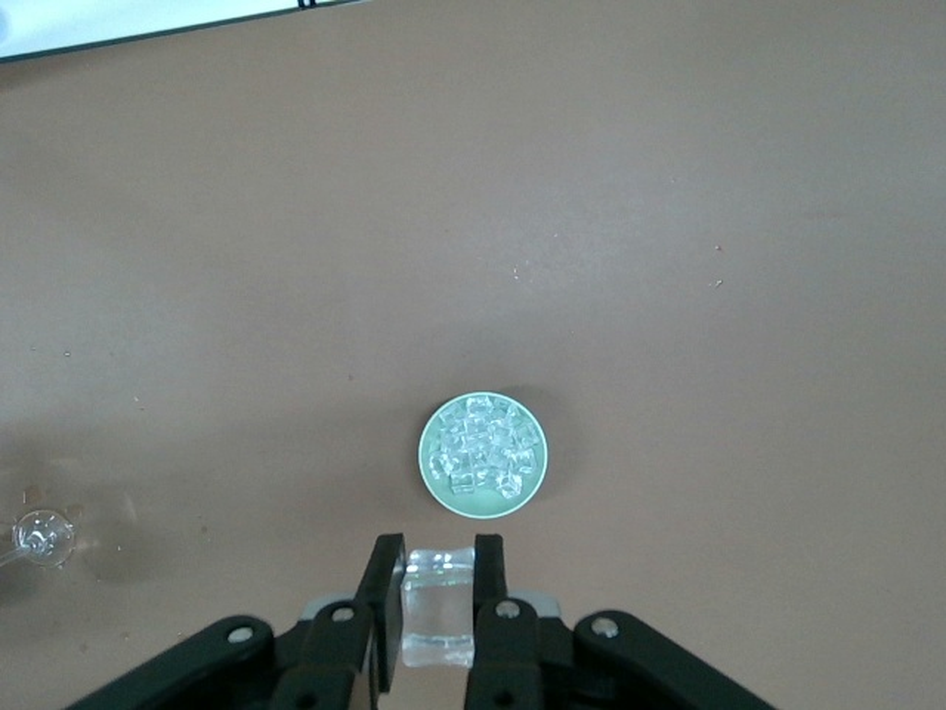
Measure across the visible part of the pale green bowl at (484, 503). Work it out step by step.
Physical size ≈ 13.5 cm
Edge pixels: (419, 455), (547, 455)
Size in the image = 547 − 419 = 128 px
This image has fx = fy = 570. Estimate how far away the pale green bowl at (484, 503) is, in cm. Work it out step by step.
Depth = focal length × physical size / size in the image = 570 × 13.5 / 128 = 60.1 cm
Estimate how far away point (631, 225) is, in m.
0.623
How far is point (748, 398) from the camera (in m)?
0.635
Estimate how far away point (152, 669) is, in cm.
9.9
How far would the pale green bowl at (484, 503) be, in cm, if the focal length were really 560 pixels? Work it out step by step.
Depth = focal length × physical size / size in the image = 560 × 13.5 / 128 = 59.1 cm
